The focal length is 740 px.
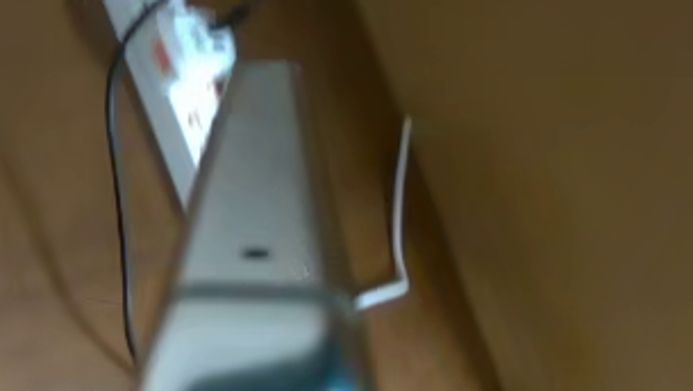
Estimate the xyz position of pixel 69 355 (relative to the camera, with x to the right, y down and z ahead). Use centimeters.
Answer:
(-15.5, 8.9, 39.3)

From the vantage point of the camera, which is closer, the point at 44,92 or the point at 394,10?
the point at 44,92

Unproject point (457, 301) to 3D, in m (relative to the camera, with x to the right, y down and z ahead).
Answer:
(0.126, 0.123, 0.859)

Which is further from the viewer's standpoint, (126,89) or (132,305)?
(126,89)

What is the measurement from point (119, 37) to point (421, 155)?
443 mm

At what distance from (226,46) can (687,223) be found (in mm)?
479

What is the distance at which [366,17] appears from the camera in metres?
0.894

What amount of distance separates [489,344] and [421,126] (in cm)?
26.6

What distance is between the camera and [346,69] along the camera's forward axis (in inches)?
32.01

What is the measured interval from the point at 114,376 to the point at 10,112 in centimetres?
16.6

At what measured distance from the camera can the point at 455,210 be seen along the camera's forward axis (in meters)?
0.870

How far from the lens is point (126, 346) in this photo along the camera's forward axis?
1.410 ft

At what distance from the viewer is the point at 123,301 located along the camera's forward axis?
0.441 metres

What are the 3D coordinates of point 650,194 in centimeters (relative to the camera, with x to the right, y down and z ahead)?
(29.2, 0.1, 75.1)

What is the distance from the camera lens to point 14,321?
14.67 inches

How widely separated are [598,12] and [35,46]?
534 millimetres

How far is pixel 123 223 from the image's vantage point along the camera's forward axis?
46.1 centimetres

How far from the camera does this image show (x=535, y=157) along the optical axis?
2.655 feet

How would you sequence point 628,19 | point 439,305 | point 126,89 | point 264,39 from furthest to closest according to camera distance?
point 439,305
point 628,19
point 264,39
point 126,89

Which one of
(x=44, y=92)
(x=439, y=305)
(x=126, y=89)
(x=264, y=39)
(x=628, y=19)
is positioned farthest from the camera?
(x=439, y=305)

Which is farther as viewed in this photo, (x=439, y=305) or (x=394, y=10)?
(x=394, y=10)

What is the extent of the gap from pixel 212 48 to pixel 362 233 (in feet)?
0.907

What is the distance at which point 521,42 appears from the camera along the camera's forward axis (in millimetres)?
799
